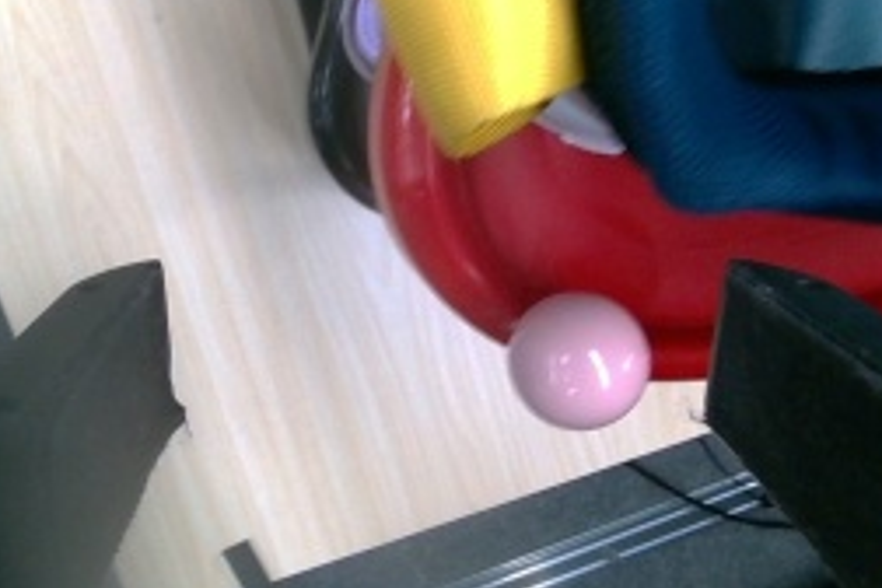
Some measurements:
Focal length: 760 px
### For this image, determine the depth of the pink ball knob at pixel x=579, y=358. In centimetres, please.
about 16.4 cm

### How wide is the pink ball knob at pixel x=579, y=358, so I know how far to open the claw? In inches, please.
about 1.2 in

